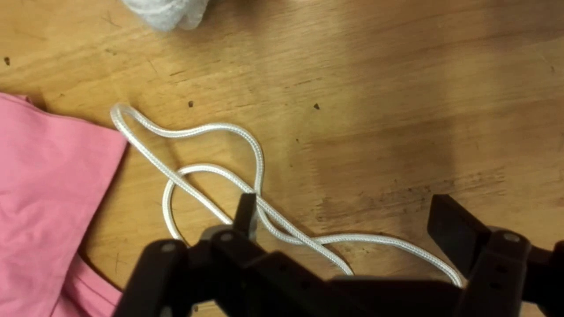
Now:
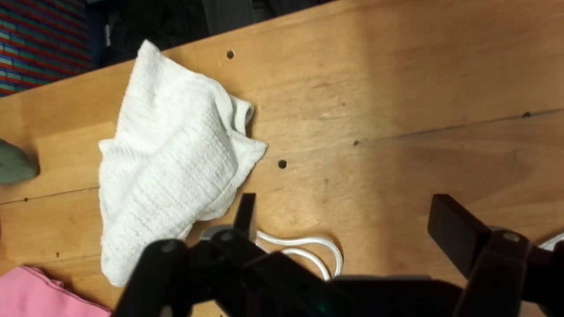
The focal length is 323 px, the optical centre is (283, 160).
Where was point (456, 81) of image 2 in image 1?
out of view
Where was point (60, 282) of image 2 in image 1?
[25, 97]
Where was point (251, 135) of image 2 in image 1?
out of view
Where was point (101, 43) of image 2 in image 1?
out of view
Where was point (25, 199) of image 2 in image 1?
out of view
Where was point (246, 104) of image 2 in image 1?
out of view
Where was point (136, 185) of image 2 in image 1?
out of view
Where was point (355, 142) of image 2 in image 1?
out of view
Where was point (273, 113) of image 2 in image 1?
out of view
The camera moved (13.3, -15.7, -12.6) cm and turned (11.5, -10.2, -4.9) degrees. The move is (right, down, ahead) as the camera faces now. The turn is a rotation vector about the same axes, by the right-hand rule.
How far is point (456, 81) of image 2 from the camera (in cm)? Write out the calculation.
Match in image 1: out of view, so can't triangulate
Depth ≈ 29.1 cm
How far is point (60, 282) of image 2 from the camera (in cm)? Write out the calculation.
Match in image 1: (25, 97)
Lens distortion: small
Corrected for the turn = (25, 97) rotated by (-11.5, 10.2, 4.9) degrees = (115, 149)
Parallax in y = 149 − 282 = -133 px
Pixels from centre = 149 − 160 = -11 px
Depth = (focal length × move down − pixels from centre × move ahead) / parallax = (323 × (-15.7) − (-11) × (-12.6)) / (-133) = (-5071.1 − 138.6) / (-133) = -5209.7 / (-133) = 39.2 cm
